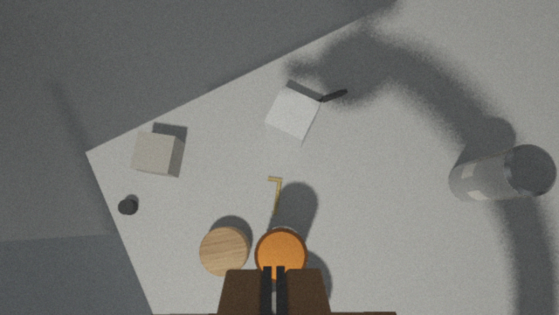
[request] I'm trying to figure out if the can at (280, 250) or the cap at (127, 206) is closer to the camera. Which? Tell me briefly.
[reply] the can
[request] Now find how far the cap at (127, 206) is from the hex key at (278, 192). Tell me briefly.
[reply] 7.8 inches
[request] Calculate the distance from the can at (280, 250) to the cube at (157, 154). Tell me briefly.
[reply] 8.3 inches
